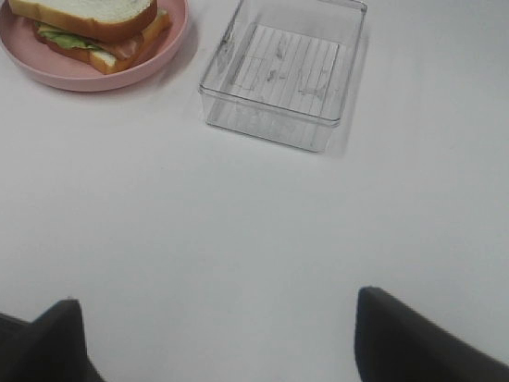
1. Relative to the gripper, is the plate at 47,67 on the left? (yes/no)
yes
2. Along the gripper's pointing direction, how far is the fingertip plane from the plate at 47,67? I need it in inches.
15.8 in ahead.
